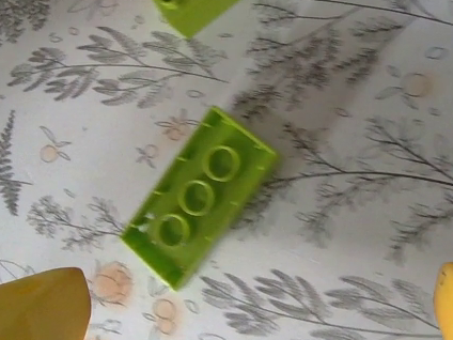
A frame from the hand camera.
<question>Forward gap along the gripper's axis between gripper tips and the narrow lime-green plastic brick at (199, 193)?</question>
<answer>6.4 cm</answer>
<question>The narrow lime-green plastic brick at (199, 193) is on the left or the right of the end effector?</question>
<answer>left</answer>
